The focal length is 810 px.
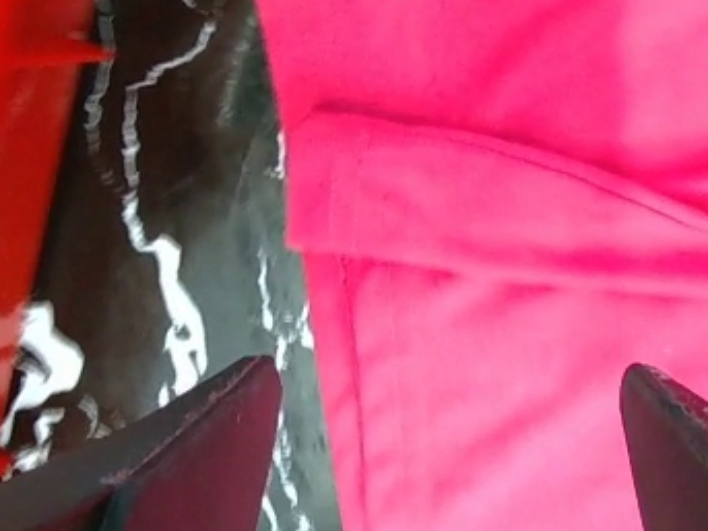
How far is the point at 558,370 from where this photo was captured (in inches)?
9.48

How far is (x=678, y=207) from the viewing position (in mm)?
209

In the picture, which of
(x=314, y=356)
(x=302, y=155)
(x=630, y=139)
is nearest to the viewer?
(x=630, y=139)

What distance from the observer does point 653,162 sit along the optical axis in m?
0.215

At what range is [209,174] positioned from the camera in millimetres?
255

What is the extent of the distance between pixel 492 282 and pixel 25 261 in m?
0.147

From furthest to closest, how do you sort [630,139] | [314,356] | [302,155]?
[314,356], [302,155], [630,139]

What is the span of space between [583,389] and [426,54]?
0.110 metres

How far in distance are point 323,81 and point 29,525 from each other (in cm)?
18.0

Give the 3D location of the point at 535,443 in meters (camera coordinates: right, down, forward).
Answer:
(0.058, 0.056, 0.249)

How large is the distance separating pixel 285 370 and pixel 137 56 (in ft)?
0.350

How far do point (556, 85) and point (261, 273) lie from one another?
108 millimetres

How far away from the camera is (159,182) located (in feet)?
0.852

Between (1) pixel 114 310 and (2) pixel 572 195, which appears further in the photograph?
(1) pixel 114 310

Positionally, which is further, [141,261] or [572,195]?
[141,261]

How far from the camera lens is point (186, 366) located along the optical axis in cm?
27.5

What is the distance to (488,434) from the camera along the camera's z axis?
0.829 ft

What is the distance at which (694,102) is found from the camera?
21.0 cm

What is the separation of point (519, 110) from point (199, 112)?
9.6 cm

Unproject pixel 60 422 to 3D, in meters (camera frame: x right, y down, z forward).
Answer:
(-0.101, 0.055, 0.293)

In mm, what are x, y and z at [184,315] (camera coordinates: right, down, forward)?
(-54, 16, 270)

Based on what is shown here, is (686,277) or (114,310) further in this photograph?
(114,310)

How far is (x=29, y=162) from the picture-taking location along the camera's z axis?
9.67 inches
